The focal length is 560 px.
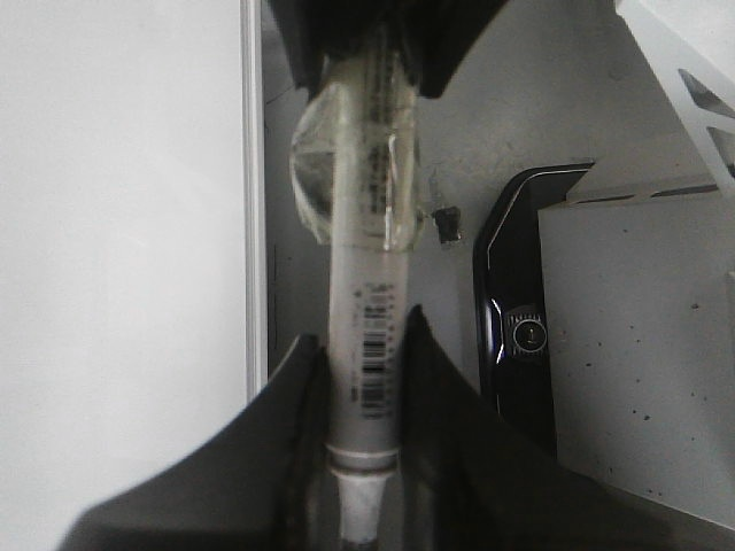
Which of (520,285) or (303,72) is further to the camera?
(520,285)

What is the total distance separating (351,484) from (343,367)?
2.0cm

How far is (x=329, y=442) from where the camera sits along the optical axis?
100 millimetres

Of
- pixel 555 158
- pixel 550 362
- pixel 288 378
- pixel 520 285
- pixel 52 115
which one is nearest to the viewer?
pixel 288 378

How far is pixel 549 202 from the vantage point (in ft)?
3.058

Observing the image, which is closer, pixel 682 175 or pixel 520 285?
pixel 682 175

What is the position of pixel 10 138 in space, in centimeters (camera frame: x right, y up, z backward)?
(-17.9, 5.6, -28.5)

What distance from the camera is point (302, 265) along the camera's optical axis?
1.101 meters

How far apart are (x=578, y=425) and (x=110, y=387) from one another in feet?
2.100

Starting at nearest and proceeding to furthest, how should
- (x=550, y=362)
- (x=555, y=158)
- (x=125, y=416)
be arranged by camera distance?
(x=125, y=416)
(x=550, y=362)
(x=555, y=158)

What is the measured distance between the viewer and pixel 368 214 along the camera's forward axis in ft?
0.328

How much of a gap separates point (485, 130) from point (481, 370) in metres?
0.455

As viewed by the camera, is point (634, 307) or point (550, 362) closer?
point (634, 307)

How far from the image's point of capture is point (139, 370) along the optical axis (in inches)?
13.07

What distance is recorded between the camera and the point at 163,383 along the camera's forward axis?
34.3cm

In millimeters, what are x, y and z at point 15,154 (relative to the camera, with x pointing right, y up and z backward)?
(-178, 48, -286)

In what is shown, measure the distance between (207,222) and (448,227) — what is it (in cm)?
75.0

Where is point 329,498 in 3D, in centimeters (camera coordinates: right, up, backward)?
(-0.7, -4.1, -9.4)

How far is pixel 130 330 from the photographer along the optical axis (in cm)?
32.9

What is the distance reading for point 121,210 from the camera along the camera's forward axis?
329 mm

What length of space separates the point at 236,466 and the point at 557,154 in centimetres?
108.7

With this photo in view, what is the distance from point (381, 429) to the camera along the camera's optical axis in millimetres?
98

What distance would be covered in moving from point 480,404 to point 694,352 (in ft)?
1.785
